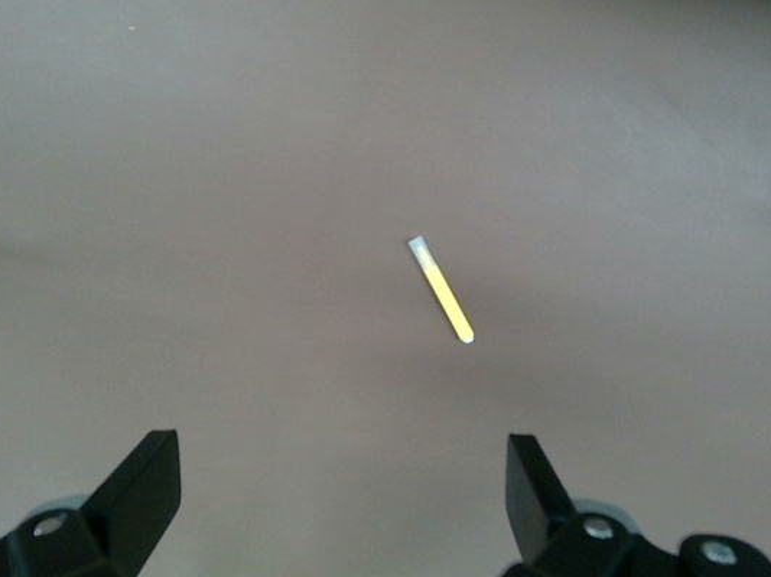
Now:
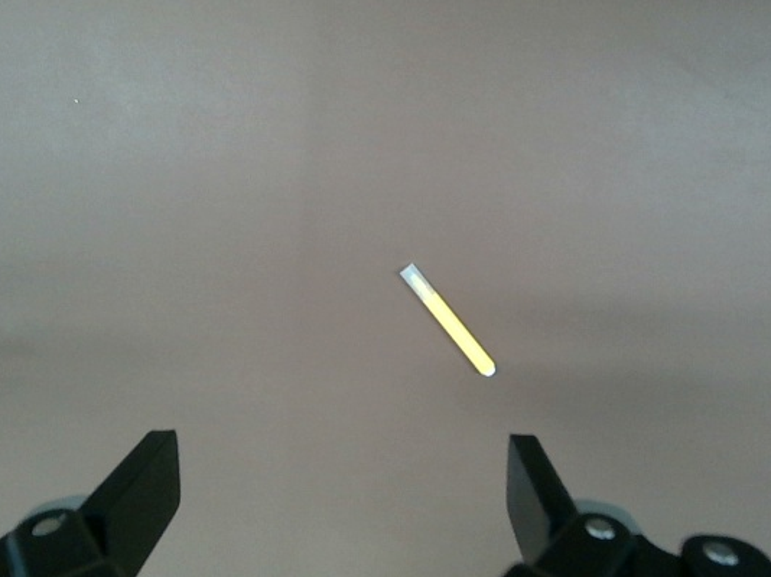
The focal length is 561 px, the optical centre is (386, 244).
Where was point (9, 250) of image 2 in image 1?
[38, 160]
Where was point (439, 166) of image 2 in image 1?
[460, 154]
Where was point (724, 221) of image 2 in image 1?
[679, 242]
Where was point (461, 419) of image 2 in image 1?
[436, 376]
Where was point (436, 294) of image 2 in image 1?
[437, 266]
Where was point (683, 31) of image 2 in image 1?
[682, 77]
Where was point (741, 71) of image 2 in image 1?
[718, 121]
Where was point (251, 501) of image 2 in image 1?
[237, 426]
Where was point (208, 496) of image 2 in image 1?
[197, 418]
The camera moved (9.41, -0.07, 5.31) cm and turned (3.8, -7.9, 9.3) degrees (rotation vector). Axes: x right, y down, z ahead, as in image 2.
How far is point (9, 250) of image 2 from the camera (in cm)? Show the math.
In image 1: (38, 160)
Lens distortion: small
Without the rotation = (38, 160) rotated by (-3.8, 7.9, -9.3) degrees = (133, 249)
Disparity in x = 133 - 9 = 124 px
Pixels from centre = 133 - 386 = -253 px
Depth = (focal length * move right - pixels from centre * move ahead) / disparity = (561 * 9.41 - (-253) * 5.31) / 124 = (5279.01 - (-1343.43)) / 124 = 6622.44 / 124 = 53.4 cm
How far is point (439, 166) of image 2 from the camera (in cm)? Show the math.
In image 1: (460, 154)
Lens distortion: small
Without the rotation = (460, 154) rotated by (-3.8, 7.9, -9.3) degrees = (526, 173)
Disparity in x = 526 - 439 = 87 px
Pixels from centre = 526 - 386 = 140 px
Depth = (focal length * move right - pixels from centre * move ahead) / disparity = (561 * 9.41 - 140 * 5.31) / 87 = (5279.01 - 743.4) / 87 = 4535.61 / 87 = 52.1 cm
